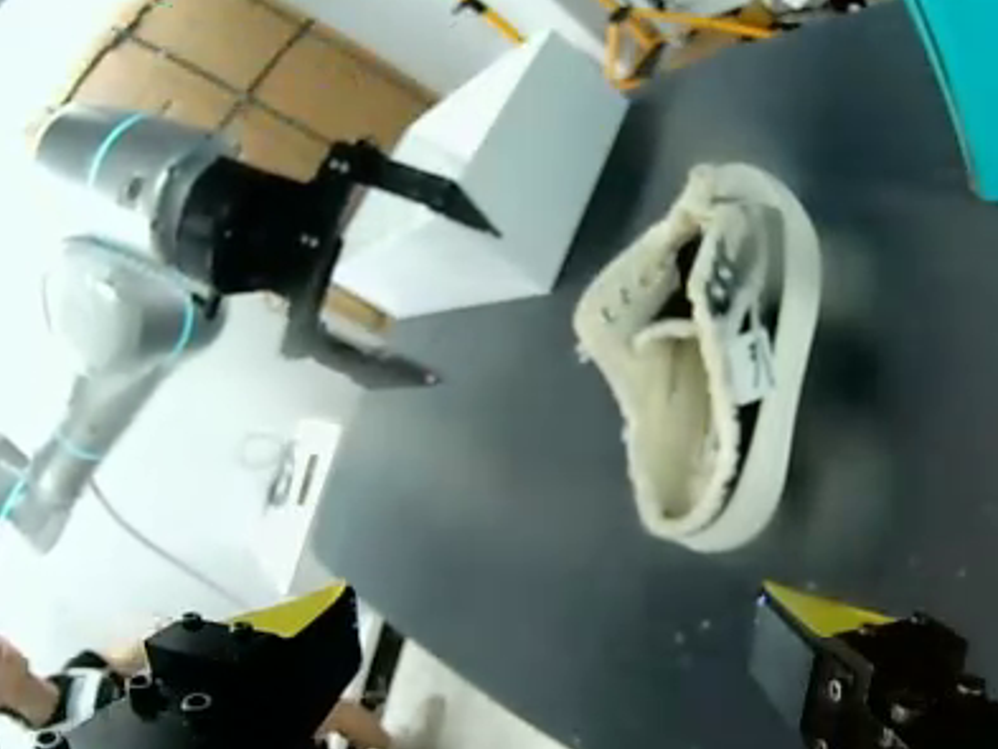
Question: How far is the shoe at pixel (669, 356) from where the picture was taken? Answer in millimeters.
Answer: Roughly 312 millimetres.

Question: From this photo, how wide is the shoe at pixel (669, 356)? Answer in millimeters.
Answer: Approximately 135 millimetres.

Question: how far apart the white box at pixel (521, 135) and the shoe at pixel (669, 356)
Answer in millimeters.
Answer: Roughly 319 millimetres in a straight line.

